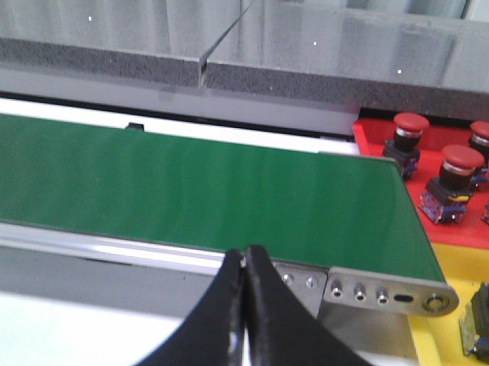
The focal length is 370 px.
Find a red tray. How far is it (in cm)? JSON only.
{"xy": [372, 131], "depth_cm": 52.4}
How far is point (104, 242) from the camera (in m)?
0.248
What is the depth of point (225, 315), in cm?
7.8
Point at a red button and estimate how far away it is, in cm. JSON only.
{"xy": [411, 122], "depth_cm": 41.7}
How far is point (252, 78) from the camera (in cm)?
50.5
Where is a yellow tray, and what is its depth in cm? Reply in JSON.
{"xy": [464, 264], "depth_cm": 32.4}
